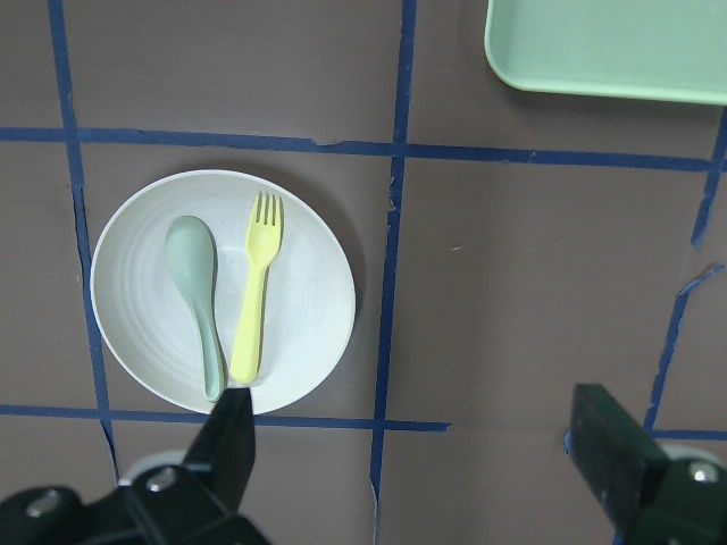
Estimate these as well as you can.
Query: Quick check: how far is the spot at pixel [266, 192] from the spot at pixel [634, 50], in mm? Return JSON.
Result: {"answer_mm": 280}
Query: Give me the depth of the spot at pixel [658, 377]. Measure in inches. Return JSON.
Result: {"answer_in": 17.9}
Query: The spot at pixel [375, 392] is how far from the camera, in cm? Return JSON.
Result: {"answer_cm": 45.6}
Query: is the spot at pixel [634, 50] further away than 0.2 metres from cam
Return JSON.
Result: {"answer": true}
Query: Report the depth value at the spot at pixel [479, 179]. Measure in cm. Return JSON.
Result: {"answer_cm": 39.9}
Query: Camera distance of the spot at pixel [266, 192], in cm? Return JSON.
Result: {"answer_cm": 39.3}
